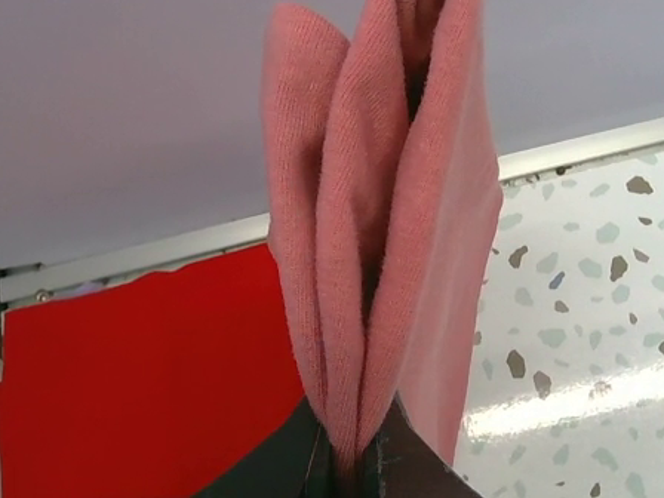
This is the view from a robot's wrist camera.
Question: how far is the point at (x=221, y=460) from the point at (x=586, y=297) in real life
Give it in millimetres.
Answer: 279 mm

Question: So how far is the point at (x=397, y=273) from the point at (x=648, y=114) in millimetres?
Answer: 426 mm

Question: depth of the point at (x=224, y=445)
Give it in millimetres.
Answer: 374 mm

Question: Determine the distance from the point at (x=654, y=159) to the point at (x=224, y=445). Give it in millimetres.
Answer: 379 mm

Question: Give the depth of the point at (x=648, y=114) relative to the camera. Give it in millimetres.
Answer: 434 mm

Question: How far does the point at (x=221, y=460) lie from the point of view of this shot in millimetres?
Answer: 371 mm

Question: The point at (x=586, y=297) is how far from the camera in millimetres?
Answer: 406 mm

Question: Say the depth of the point at (x=397, y=273). Give it in millimetres.
Answer: 95 mm

